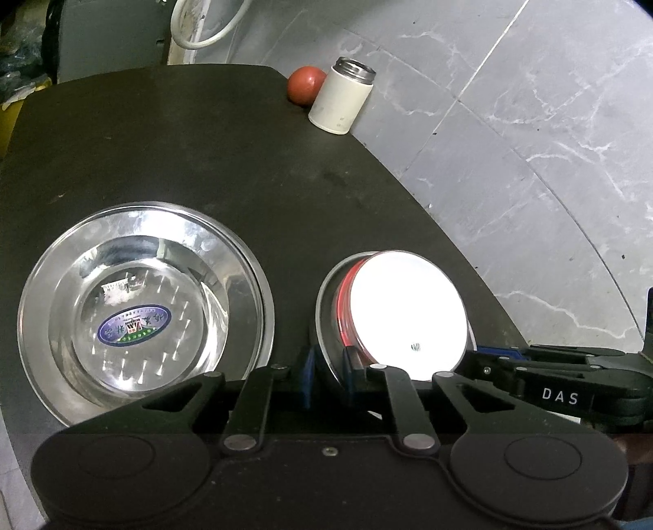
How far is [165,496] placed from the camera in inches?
1.48

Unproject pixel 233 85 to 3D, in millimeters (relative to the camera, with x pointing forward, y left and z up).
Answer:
(398, 157, 315)

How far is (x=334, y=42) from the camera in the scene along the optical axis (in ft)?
1.277

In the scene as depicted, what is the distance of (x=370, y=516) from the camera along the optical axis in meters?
0.039

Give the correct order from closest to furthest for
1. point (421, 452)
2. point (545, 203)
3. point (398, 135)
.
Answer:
1. point (421, 452)
2. point (545, 203)
3. point (398, 135)

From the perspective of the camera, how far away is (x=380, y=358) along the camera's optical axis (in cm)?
16.0

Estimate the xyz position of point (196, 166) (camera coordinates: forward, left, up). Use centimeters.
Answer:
(27.1, 13.5, 11.5)

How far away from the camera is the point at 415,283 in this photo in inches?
7.54

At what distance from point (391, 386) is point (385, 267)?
0.363 feet

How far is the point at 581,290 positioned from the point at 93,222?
1.540 feet

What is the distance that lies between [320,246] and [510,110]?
0.879 feet

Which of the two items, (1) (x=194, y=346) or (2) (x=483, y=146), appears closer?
(1) (x=194, y=346)

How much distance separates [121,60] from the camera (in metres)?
0.642

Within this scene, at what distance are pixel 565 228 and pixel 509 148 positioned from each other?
0.110 m

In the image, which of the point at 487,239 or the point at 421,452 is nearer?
the point at 421,452

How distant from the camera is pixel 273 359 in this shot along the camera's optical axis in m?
0.202

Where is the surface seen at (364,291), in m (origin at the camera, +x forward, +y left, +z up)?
(0.177, -0.019, -0.006)

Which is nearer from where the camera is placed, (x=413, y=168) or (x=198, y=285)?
(x=198, y=285)

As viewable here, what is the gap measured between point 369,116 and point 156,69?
370 millimetres

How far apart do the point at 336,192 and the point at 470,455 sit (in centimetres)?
31.4

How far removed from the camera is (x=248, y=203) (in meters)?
0.271

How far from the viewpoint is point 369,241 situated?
1.010ft

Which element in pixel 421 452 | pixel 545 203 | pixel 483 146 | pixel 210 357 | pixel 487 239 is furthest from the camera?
pixel 487 239
